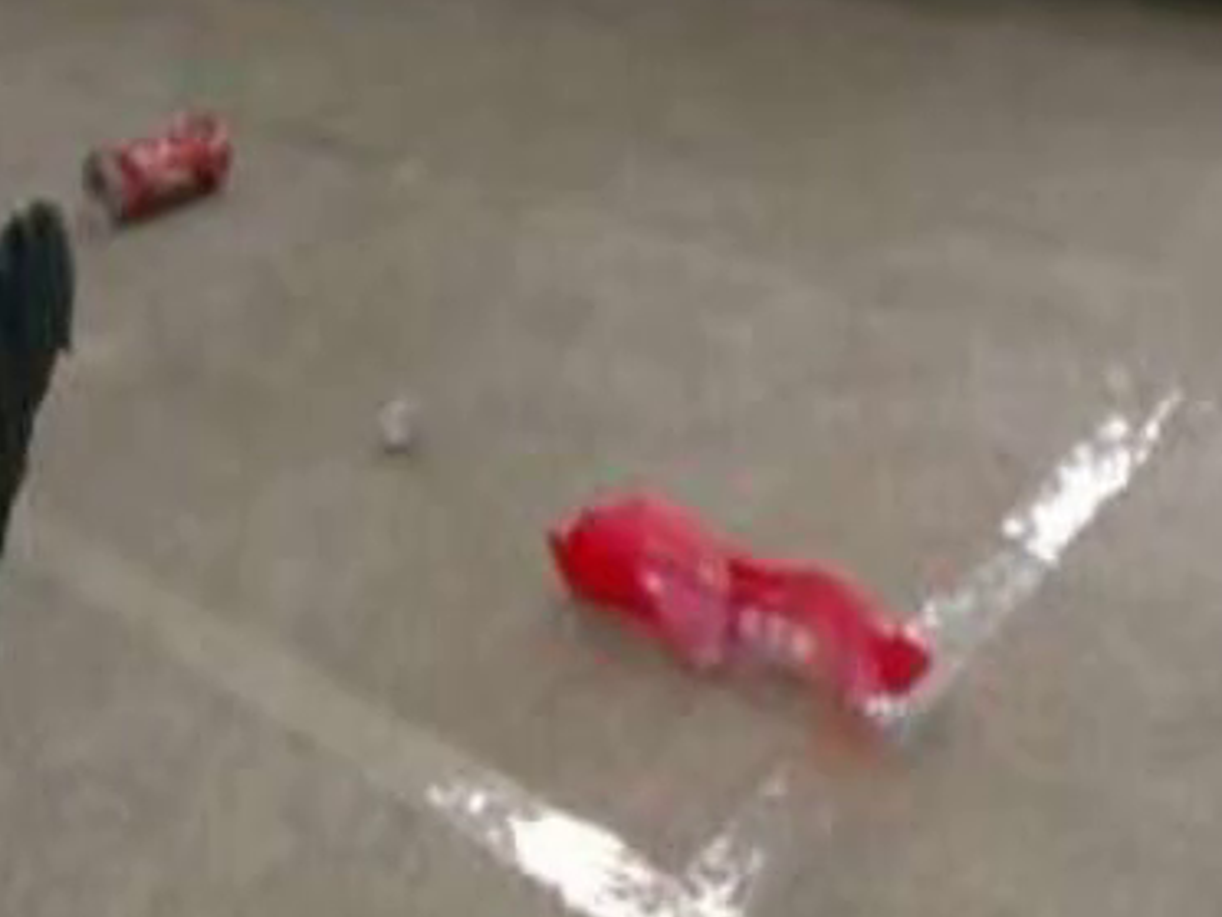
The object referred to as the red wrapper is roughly 22 centimeters long.
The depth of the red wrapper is 88 centimeters.
